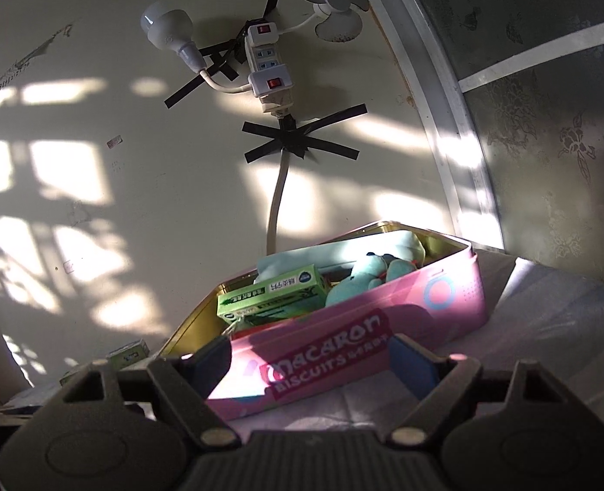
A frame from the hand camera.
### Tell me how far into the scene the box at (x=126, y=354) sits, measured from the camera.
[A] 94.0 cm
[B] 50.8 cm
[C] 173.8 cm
[B] 50.8 cm

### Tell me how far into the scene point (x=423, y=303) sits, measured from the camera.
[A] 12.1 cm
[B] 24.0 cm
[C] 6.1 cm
[B] 24.0 cm

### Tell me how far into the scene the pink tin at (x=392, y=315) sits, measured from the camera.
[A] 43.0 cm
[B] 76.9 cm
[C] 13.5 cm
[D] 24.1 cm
[D] 24.1 cm

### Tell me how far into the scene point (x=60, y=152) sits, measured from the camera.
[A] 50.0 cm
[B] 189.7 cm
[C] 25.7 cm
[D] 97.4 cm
[A] 50.0 cm

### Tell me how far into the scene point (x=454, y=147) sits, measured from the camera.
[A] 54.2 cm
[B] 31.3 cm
[A] 54.2 cm

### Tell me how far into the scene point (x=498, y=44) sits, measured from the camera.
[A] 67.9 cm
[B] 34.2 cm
[B] 34.2 cm

